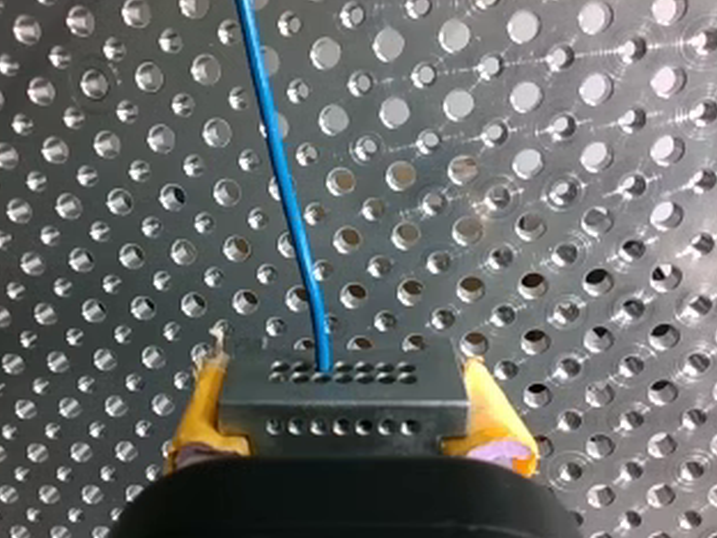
Depth of pixel <159, 132> from the viewer?
23.5 centimeters
Q: distance between pixel <168, 355> and pixel <394, 95>?
12.6 centimeters
How far off is pixel <168, 355> from whoever took this picture?
25.9 centimeters
